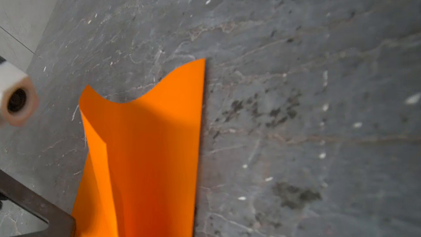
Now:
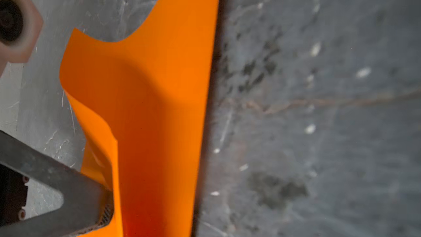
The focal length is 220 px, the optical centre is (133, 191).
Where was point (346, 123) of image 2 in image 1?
[347, 153]
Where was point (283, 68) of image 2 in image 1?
[302, 115]
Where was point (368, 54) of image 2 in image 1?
[360, 115]
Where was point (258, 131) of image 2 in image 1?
[282, 154]
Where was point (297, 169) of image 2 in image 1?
[313, 181]
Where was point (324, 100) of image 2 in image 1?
[332, 138]
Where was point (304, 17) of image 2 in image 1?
[316, 87]
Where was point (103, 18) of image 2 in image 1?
[136, 58]
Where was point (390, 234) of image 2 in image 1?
[380, 223]
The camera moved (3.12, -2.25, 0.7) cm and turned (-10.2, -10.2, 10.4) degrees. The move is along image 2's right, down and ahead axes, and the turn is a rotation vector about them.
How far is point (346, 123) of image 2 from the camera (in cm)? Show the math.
Same point in image 1: (347, 153)
Lens distortion: small
Corrected for the turn = (347, 153) rotated by (10.2, 10.2, -10.4) degrees = (444, 40)
Parallax in x = 444 − 346 = 98 px
Pixels from centre = 444 − 133 = 311 px
Depth = (focal length × move right − pixels from centre × move ahead) ÷ parallax = (220 × 3.12 − 311 × 0.7) ÷ 98 = (686.4 − 217.7) ÷ 98 = 468.7 ÷ 98 = 4.8 cm
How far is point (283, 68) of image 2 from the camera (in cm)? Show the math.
Same point in image 1: (302, 115)
Lens distortion: small, but non-square pixels can throw off triangulation
Depth by eye ≈ 5.7 cm
